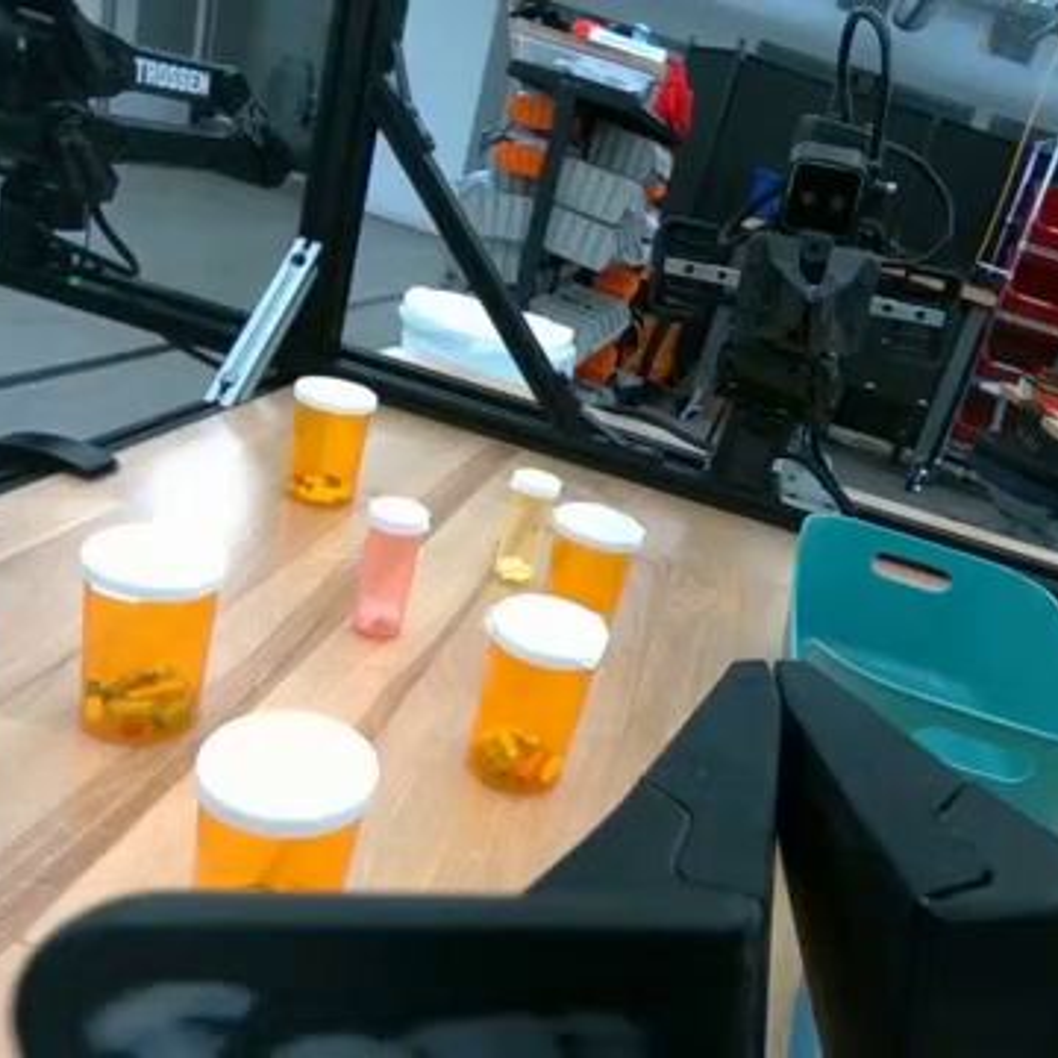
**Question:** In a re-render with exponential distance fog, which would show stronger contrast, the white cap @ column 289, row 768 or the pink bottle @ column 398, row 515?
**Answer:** the white cap

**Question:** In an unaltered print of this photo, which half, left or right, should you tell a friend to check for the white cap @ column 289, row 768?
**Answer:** left

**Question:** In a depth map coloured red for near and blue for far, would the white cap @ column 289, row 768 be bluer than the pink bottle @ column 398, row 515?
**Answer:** no

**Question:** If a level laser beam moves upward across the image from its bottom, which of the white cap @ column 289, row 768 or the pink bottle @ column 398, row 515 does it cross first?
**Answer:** the white cap

